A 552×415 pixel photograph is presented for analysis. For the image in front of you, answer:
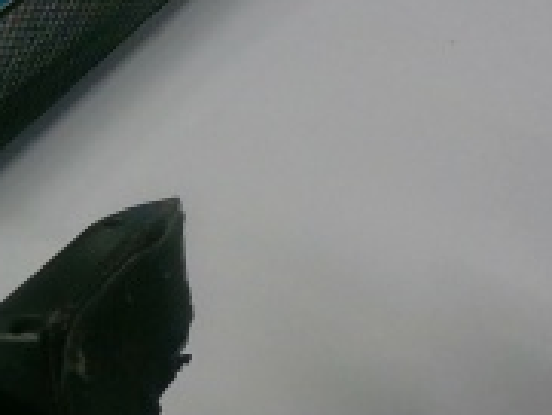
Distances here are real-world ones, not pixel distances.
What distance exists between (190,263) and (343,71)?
11.9 centimetres

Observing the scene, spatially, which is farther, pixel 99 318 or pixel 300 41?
pixel 300 41

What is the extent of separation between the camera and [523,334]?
21.2cm

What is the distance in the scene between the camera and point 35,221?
294mm

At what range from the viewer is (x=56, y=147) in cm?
32.1

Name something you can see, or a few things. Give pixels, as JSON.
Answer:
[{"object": "mesh basket", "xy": [77, 13]}]

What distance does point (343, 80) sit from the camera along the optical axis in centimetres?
31.0

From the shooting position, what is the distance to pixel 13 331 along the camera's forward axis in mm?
69

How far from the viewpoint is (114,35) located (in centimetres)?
34.6

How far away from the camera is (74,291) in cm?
7.4

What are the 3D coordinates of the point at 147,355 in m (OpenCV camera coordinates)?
(-0.015, 0.018, 0.084)

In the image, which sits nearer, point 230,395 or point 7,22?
point 230,395

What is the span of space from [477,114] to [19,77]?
19.9cm

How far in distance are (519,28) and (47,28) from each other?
0.22 m

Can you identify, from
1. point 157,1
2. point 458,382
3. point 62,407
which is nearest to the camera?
point 62,407

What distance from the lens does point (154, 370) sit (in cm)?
8.6

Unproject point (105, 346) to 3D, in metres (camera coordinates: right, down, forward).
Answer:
(-0.018, 0.015, 0.076)

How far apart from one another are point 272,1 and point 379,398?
23.2 cm
